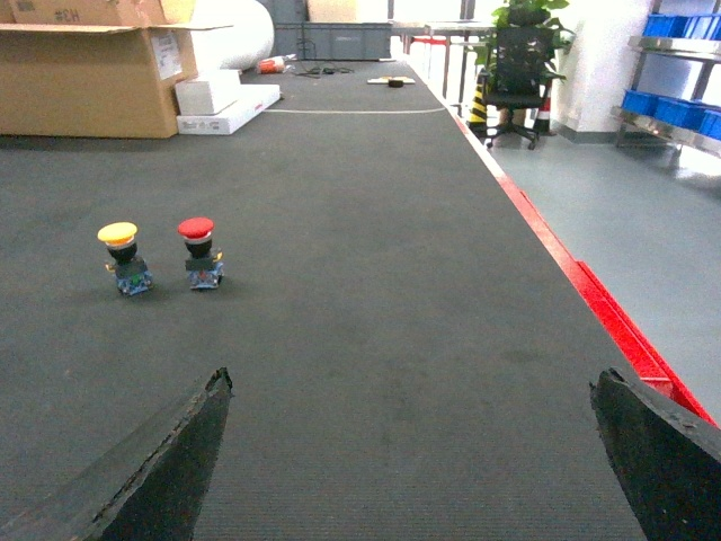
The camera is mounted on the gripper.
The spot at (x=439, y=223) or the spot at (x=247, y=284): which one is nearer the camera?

the spot at (x=247, y=284)

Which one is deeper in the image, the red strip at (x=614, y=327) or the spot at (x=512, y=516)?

the red strip at (x=614, y=327)

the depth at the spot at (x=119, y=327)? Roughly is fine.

about 0.46 m

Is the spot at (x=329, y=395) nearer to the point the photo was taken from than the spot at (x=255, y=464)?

no

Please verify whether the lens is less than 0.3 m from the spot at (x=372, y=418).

no

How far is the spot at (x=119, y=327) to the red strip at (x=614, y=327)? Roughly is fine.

about 0.52 m

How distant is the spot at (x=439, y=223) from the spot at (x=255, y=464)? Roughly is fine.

about 0.48 m

